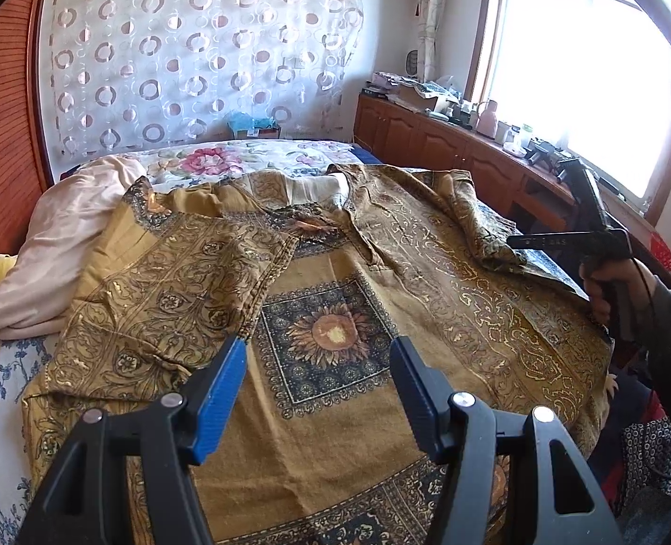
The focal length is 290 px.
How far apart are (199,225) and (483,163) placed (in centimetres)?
147.2

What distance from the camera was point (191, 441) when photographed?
0.059 metres

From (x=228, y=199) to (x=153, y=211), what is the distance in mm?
88

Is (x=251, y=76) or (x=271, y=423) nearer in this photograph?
(x=271, y=423)

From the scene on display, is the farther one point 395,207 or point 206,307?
point 395,207

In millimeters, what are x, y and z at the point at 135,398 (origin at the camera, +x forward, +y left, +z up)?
(135, 121, -79)

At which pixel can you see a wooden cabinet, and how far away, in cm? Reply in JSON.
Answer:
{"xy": [440, 143], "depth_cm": 152.1}

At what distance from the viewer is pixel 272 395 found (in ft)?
0.530

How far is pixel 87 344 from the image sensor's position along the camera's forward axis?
0.142m

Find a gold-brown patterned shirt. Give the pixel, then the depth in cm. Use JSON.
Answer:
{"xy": [331, 332], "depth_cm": 20.8}

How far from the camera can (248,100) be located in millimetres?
1717

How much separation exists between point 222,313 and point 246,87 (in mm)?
2024

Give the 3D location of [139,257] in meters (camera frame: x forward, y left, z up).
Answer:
(0.218, 0.176, 0.013)

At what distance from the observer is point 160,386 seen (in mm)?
146

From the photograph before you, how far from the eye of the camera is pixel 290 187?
1.128ft

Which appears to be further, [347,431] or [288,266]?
[288,266]

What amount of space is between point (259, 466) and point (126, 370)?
0.105 meters

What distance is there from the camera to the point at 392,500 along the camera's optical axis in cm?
12.1

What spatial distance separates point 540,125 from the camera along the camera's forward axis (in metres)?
1.306

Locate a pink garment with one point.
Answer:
[62,247]
